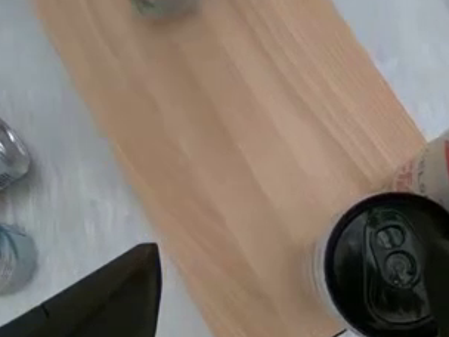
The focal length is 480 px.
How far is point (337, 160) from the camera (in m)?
0.336
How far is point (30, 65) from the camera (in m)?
0.406
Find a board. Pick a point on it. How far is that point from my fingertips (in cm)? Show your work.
Where the fingertips would meet: at (291, 273), depth ≈ 10.9 cm
Board: at (220, 147), depth ≈ 34.1 cm
Ahead = object depth - fingertip depth = 34.1 - 10.9 = 23.2 cm
Right of the fingertips ≈ -2.8 cm
Down from the fingertips ≈ -5.0 cm
Straight-line distance = √(ahead² + right² + down²) = √(23.2² + (-2.8)² + (-5.0)²) = 23.9 cm
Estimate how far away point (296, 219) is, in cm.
33.0
